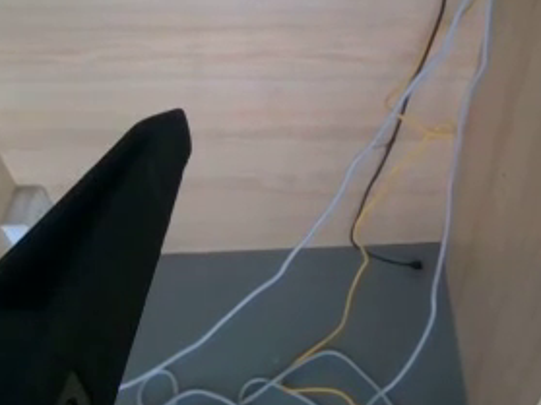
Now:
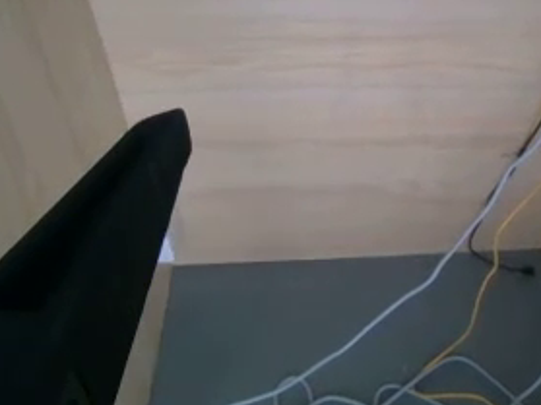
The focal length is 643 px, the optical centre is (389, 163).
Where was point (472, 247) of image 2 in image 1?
[353, 240]
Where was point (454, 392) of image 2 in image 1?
[318, 386]
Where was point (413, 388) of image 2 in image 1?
[280, 382]
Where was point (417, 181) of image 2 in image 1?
[289, 173]
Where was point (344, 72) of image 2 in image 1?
[188, 62]
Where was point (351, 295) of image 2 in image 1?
[232, 287]
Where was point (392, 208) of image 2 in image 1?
[269, 200]
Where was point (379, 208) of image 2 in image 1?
[256, 199]
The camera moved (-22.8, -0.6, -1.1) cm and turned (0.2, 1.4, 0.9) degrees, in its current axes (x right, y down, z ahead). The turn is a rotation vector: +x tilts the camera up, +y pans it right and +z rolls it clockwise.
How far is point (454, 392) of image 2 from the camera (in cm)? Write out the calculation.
In image 1: (318, 386)
Lens distortion: small
Corrected for the turn = (318, 386) rotated by (-0.2, -1.4, -0.9) degrees = (306, 390)
Disparity in x = 306 - 454 = -148 px
Pixels from centre = 306 - 389 = -83 px
Depth = (focal length × move right - pixels from centre × move ahead) / disparity = (643 × (-22.8) - (-83) × (-1.1)) / (-148) = (-14660.4 - 91.3) / (-148) = -14751.7 / (-148) = 99.7 cm
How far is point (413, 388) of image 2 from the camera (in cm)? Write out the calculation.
In image 1: (280, 382)
Lens distortion: small
Corrected for the turn = (280, 382) rotated by (-0.2, -1.4, -0.9) degrees = (267, 387)
Disparity in x = 267 - 413 = -146 px
Pixels from centre = 267 - 389 = -122 px
Depth = (focal length × move right - pixels from centre × move ahead) / disparity = (643 × (-22.8) - (-122) × (-1.1)) / (-146) = (-14660.4 - 134.2) / (-146) = -14794.6 / (-146) = 101.3 cm
